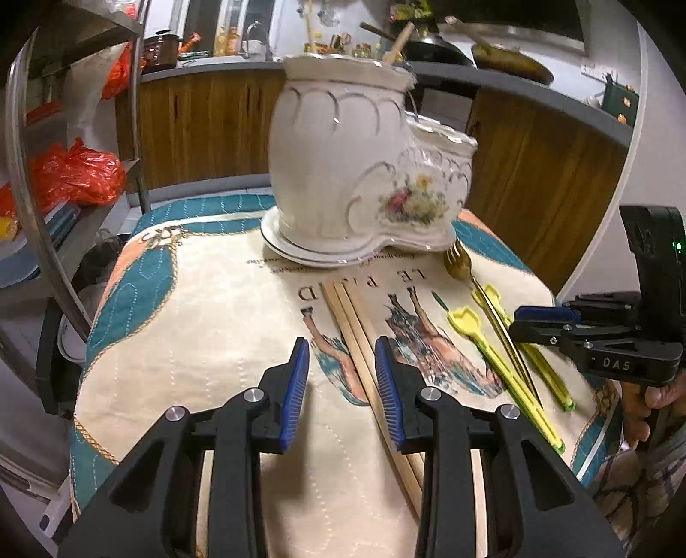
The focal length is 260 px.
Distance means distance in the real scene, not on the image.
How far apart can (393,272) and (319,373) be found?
0.368ft

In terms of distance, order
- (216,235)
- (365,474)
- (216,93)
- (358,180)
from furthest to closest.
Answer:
(216,93)
(216,235)
(358,180)
(365,474)

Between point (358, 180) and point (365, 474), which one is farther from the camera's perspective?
point (358, 180)

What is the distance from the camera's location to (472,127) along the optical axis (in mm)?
527

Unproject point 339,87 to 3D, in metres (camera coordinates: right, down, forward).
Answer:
(0.000, -0.103, 0.114)

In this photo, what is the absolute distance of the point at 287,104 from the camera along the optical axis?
5.02 inches

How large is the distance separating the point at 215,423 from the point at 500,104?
2.353 ft

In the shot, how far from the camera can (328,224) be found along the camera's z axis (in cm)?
16.9

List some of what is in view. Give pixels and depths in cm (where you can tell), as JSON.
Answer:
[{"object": "gold fork", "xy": [461, 266], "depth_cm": 22.0}, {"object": "white ceramic utensil holder", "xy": [343, 168], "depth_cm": 13.8}, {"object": "cloth-covered table", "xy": [214, 300], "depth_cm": 16.1}, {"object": "metal rack", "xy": [34, 193]}]

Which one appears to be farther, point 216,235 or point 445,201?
point 216,235

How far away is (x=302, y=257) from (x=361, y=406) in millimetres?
103

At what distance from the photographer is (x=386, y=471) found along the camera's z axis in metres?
0.099

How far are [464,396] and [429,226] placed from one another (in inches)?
5.28

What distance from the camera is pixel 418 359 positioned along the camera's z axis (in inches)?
5.95

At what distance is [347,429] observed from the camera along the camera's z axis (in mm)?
115

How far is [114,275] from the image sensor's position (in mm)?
163

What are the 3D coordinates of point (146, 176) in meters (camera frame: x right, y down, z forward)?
(-1.110, -0.603, 1.130)

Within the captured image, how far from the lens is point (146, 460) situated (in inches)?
1.71
